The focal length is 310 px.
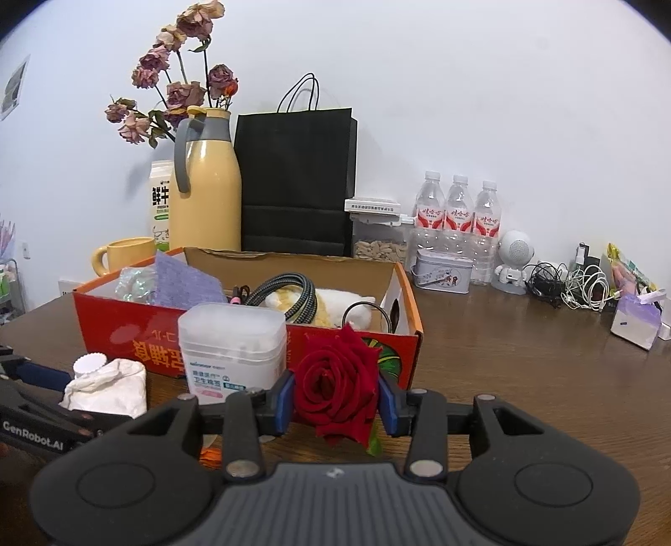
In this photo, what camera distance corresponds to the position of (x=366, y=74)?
1.833 feet

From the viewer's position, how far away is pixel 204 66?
595 mm

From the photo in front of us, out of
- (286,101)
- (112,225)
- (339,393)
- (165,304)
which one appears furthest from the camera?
(112,225)

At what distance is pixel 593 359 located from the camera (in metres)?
0.314

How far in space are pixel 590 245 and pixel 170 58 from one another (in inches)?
48.43

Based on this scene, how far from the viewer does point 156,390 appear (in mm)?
224

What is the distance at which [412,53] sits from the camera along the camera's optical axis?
520mm

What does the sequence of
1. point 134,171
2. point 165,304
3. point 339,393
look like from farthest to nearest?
point 134,171
point 165,304
point 339,393

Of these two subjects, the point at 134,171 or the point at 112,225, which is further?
the point at 112,225

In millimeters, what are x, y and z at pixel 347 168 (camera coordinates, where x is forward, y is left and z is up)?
(530, -20, 245)

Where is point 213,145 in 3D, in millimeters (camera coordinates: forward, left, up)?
(454, 210, 269)

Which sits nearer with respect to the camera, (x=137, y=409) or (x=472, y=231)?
(x=137, y=409)

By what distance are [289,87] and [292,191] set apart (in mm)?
288

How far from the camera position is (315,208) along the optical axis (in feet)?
1.873

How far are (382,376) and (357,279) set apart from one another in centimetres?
30.2

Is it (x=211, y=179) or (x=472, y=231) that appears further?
(x=472, y=231)

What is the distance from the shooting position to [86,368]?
0.207m

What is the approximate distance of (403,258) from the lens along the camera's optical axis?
21.87 inches

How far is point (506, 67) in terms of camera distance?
1.583 feet

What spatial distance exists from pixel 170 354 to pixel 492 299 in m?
0.530

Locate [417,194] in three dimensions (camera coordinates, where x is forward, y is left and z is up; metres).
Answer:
(0.624, -0.174, 0.232)

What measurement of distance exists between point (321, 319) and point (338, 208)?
0.345 metres

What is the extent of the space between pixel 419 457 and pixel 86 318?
0.317 metres
